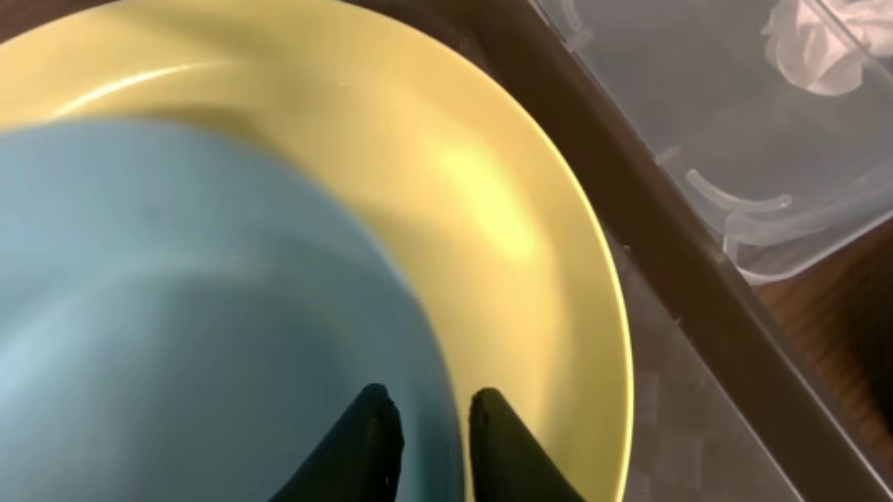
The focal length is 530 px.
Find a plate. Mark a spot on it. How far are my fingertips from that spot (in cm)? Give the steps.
Where the fingertips would meet: at (427, 413), depth: about 9.5 cm
Plate: at (283, 69), depth: about 14.6 cm
Ahead = object depth - fingertip depth = 14.6 - 9.5 = 5.1 cm
Right of the fingertips: about -4.1 cm
Down from the fingertips: about -7.8 cm
Straight-line distance = sqrt(ahead^2 + right^2 + down^2) = sqrt(5.1^2 + (-4.1)^2 + (-7.8)^2) = 10.2 cm
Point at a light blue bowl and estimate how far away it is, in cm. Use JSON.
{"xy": [163, 307], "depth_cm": 13.1}
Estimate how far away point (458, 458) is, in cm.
12.0
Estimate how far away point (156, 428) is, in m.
0.123
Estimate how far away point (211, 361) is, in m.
0.129
